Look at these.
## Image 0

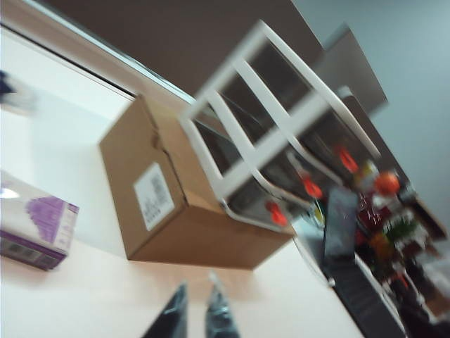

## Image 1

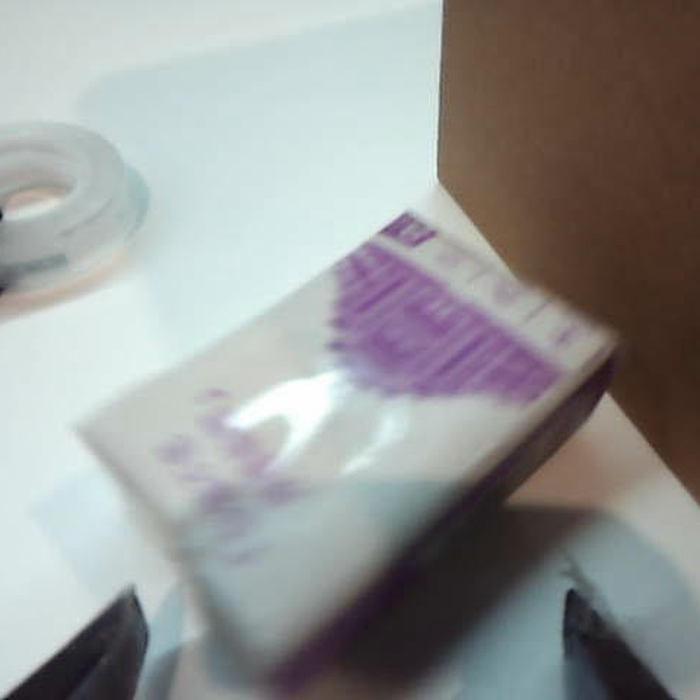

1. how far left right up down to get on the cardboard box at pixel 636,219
1.9 inches right and 1.7 inches up
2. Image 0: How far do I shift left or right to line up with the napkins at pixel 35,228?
5.2 inches left
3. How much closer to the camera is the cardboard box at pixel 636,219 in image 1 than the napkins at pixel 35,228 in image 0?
4.5 inches
